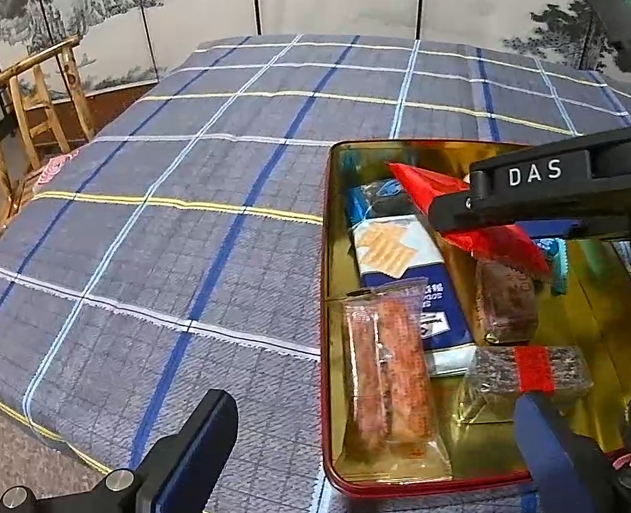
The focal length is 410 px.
Operator: When you look at this picture and think about how far things are from the camera, which would you say is nearer, the point at (26, 276) or the point at (435, 412)?
Robot: point at (435, 412)
Operator: Could you check which is nearer to the camera, the point at (388, 60) or the point at (610, 499)?
Robot: point at (610, 499)
Operator: Tell me the distance from the camera to the point at (391, 153). In centimetres, please. Number only.
Robot: 30.0
